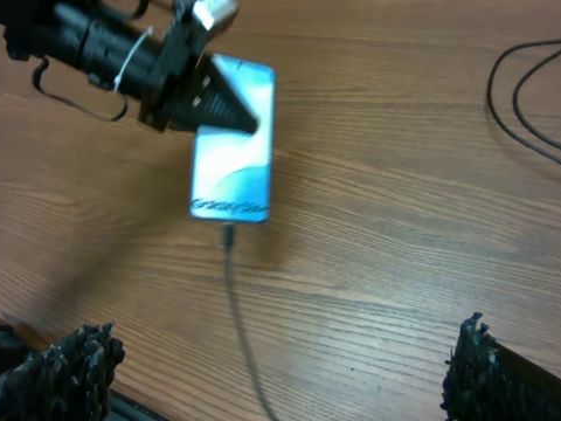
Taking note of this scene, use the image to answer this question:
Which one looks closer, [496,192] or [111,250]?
[496,192]

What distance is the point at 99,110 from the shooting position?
67.0cm

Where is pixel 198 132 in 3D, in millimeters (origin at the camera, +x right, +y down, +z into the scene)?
(-77, -73, 355)

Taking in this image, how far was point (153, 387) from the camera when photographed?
44.8 centimetres

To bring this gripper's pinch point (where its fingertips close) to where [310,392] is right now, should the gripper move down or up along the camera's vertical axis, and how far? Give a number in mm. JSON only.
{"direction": "down", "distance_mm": 160}

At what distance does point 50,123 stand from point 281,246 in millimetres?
512

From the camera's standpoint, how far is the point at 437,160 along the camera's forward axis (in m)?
0.472

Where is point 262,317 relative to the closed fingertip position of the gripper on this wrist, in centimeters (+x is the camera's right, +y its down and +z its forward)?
(-2.2, 9.2, 35.4)

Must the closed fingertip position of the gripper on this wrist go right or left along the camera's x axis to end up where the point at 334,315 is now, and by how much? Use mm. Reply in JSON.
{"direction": "right", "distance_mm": 61}

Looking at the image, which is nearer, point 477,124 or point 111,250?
point 477,124

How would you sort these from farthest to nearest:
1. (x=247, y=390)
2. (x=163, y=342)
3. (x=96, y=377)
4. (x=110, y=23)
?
(x=163, y=342), (x=247, y=390), (x=110, y=23), (x=96, y=377)

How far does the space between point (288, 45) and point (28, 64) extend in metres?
0.563

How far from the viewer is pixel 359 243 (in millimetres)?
455

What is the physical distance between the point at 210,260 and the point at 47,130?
0.435 metres

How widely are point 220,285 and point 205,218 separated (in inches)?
6.19

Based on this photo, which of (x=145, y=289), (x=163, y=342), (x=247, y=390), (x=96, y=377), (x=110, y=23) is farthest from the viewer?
(x=145, y=289)

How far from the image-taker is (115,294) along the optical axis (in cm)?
51.1

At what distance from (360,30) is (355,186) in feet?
0.903

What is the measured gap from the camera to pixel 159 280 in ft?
1.652

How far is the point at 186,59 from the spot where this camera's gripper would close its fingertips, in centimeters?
28.2

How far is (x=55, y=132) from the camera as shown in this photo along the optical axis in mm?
676

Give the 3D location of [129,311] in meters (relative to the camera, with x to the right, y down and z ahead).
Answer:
(-0.197, 0.132, 0.496)

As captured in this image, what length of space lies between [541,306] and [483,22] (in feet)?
1.327

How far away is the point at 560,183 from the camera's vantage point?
424mm

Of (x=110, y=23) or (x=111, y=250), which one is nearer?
(x=110, y=23)

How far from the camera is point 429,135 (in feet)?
1.605

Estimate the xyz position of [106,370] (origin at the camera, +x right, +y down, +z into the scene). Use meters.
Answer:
(-0.042, 0.039, 0.092)
